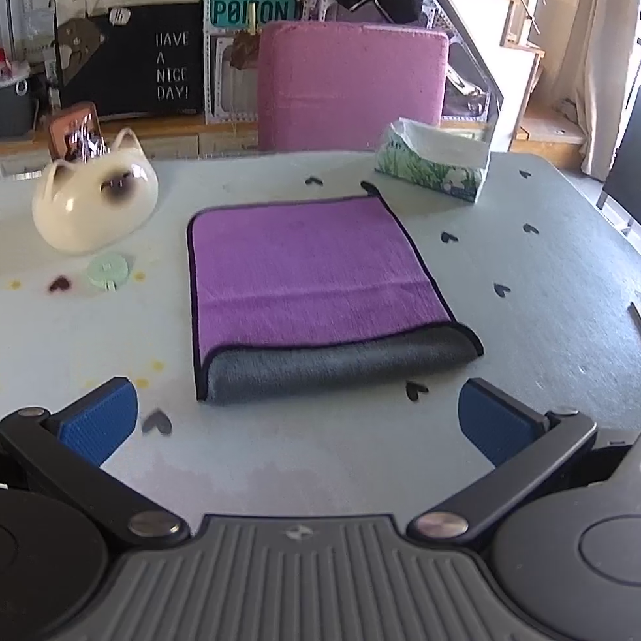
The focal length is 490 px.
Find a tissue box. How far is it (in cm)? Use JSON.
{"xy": [433, 168], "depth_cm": 72.4}
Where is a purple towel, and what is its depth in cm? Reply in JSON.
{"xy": [309, 273], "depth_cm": 58.3}
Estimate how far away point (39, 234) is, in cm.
60.1
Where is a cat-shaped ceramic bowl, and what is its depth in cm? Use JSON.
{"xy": [95, 201], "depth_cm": 54.9}
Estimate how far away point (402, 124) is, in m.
0.744
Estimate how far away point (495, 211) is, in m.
0.731
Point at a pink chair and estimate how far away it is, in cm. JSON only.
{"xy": [352, 93], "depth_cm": 174.1}
